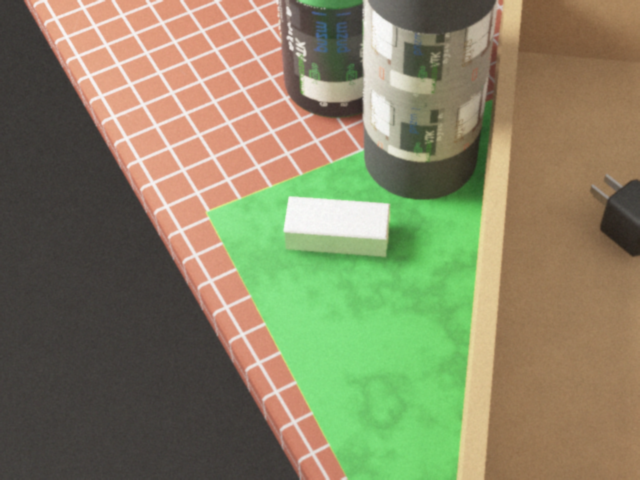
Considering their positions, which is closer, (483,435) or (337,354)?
(483,435)

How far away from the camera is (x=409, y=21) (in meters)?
0.633

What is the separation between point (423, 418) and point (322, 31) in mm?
248

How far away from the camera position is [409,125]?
701 millimetres

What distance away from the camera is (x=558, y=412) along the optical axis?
666 millimetres

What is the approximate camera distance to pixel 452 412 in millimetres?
671

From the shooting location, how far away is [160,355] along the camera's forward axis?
1.516m

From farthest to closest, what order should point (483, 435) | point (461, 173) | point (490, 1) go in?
point (461, 173) > point (490, 1) > point (483, 435)

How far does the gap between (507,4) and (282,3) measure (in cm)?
14.5

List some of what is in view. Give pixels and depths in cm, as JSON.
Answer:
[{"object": "block", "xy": [337, 226], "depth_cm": 72.3}]

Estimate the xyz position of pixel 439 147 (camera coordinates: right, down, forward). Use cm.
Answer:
(7.3, -5.7, 71.6)

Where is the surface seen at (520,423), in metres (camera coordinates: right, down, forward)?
(0.114, 0.104, 0.663)

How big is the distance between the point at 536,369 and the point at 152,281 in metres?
0.967

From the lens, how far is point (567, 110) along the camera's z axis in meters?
0.796

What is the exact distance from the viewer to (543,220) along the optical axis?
74.4 cm

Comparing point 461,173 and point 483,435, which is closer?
point 483,435

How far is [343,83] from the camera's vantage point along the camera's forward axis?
77.0 cm

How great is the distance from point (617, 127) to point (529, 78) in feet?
0.233
